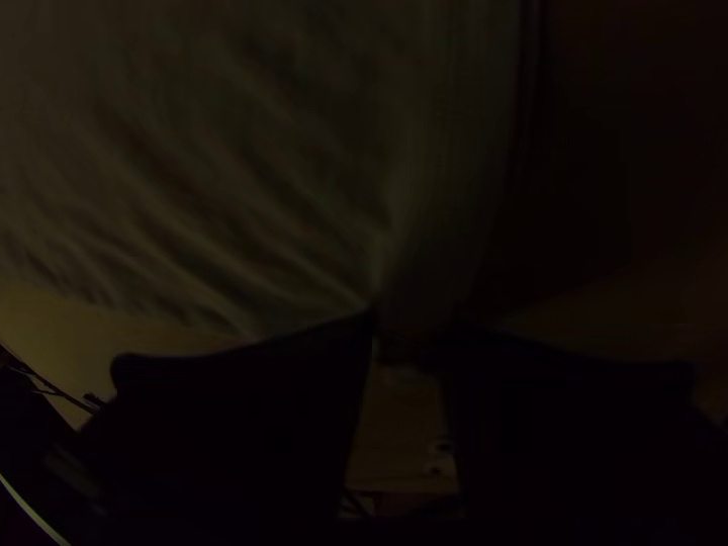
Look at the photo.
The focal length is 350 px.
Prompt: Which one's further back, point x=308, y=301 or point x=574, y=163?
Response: Point x=308, y=301

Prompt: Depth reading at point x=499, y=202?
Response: 7.7 centimeters

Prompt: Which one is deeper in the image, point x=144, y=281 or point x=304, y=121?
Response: Point x=144, y=281

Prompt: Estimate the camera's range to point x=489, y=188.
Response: 7.3 centimeters

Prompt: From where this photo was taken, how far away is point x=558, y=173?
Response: 7.8 centimeters

